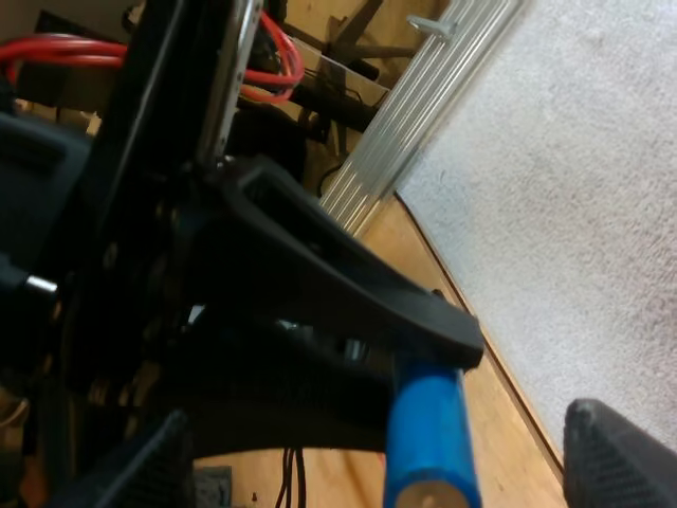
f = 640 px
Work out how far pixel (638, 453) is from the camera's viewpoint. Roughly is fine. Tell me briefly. Looks like 10 cm.
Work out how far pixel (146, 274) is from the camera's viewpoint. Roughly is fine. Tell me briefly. Looks like 14 cm.
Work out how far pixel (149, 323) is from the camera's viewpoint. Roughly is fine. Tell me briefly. Looks like 15 cm.
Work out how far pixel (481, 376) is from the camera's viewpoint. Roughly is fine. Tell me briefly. Looks like 47 cm.
